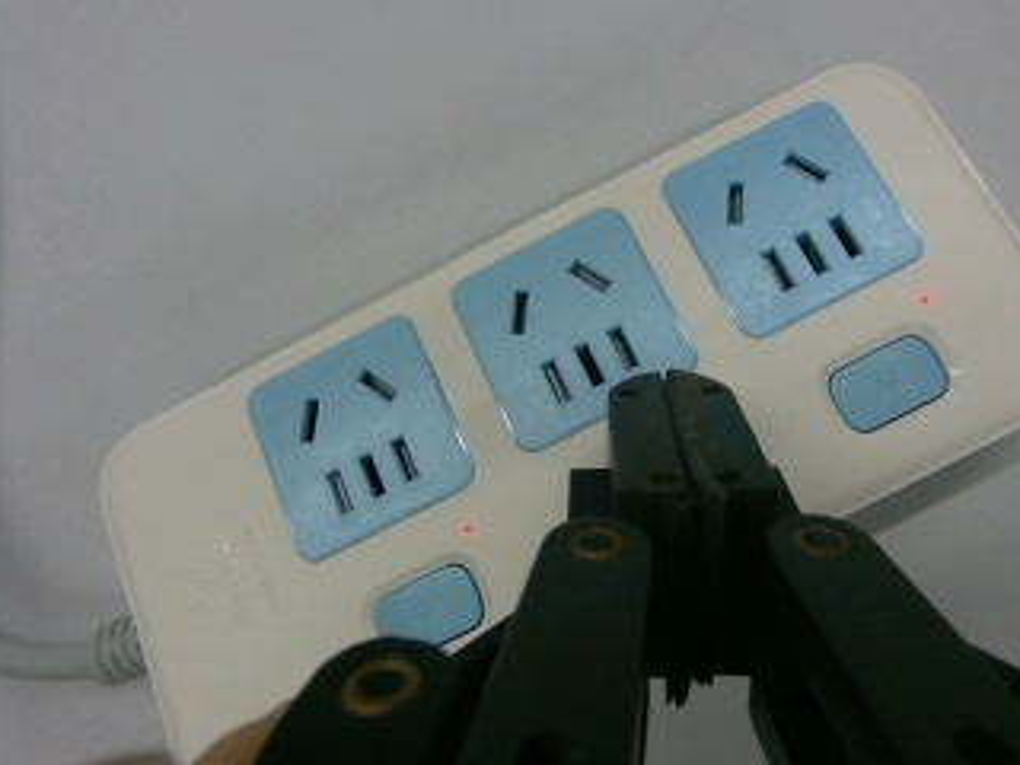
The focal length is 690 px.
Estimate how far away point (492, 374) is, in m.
0.120
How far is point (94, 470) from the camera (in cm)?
15.9
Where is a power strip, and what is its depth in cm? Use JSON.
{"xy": [804, 262], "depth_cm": 11.8}
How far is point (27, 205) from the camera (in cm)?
17.8
